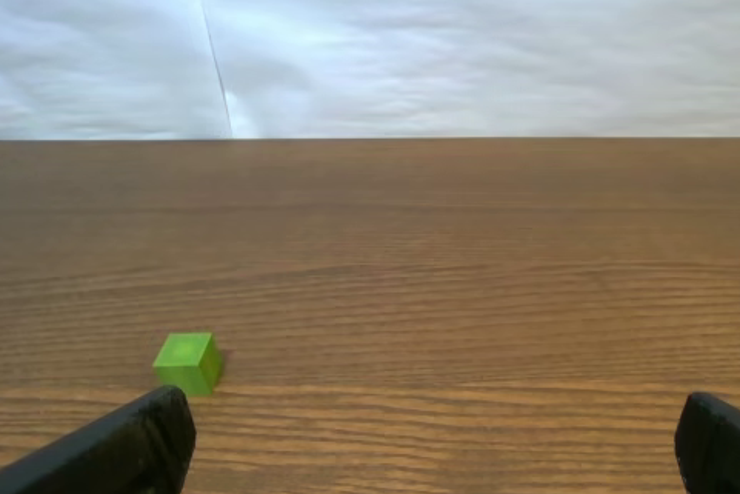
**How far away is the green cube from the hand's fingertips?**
23.5 cm

